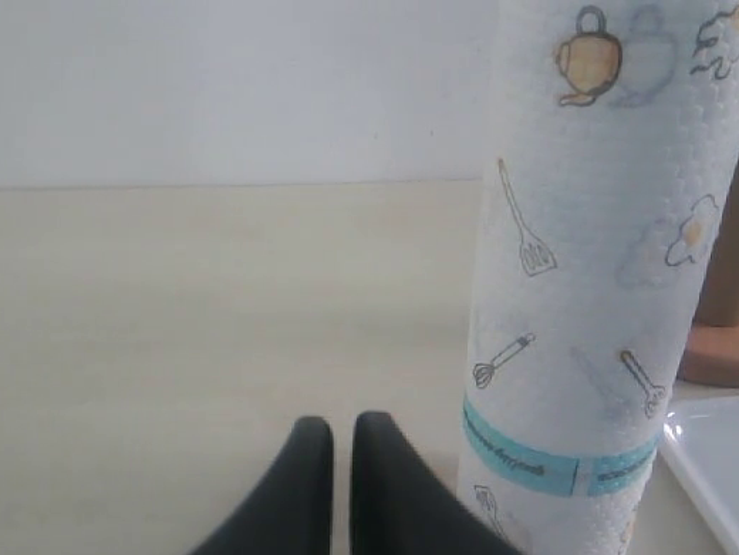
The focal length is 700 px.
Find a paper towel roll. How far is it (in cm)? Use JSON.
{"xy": [624, 98], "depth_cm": 19.2}
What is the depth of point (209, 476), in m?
0.36
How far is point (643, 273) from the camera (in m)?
0.22
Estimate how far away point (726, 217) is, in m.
0.39
